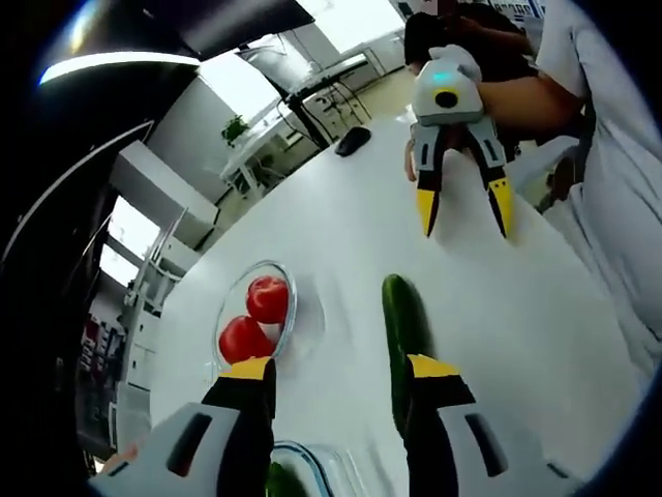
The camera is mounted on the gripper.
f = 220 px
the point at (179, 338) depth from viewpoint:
49.2 centimeters
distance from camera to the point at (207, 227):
343.6 centimeters
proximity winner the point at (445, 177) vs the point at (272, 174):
the point at (445, 177)
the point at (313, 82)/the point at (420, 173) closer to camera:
the point at (420, 173)
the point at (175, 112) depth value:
275.3 centimeters
